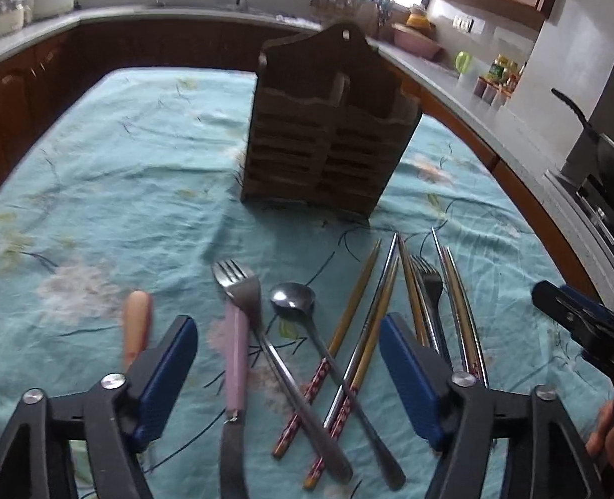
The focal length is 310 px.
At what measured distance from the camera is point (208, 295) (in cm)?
21.8

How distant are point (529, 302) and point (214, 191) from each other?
1.277 ft

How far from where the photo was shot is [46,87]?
775mm

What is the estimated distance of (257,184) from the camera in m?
0.289

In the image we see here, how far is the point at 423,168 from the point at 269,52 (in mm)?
312

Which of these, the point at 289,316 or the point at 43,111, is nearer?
the point at 289,316

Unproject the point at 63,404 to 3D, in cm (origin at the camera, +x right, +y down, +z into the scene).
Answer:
(-6.5, 4.3, 5.7)

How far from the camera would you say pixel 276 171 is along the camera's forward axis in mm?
280

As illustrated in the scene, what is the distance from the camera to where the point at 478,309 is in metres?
0.282

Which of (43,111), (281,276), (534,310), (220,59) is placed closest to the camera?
(281,276)

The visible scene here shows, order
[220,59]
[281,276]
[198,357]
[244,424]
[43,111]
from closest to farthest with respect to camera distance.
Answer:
[244,424] < [198,357] < [281,276] < [43,111] < [220,59]

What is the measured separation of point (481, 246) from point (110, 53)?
1540 millimetres

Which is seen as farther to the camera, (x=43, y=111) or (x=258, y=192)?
(x=43, y=111)

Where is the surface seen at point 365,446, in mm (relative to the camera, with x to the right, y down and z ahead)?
(40, 130, 171)

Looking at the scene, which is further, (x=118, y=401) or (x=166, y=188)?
(x=166, y=188)

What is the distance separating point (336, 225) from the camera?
1.009 feet

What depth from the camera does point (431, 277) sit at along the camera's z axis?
28.1 centimetres

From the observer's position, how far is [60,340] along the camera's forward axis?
15.5cm

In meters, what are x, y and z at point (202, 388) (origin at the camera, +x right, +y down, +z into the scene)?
(-0.065, 0.088, 0.173)

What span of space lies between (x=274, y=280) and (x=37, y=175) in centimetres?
29.3

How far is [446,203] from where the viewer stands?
1.316ft

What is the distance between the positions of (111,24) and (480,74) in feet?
5.366

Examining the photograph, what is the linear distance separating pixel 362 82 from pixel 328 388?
27.2 cm
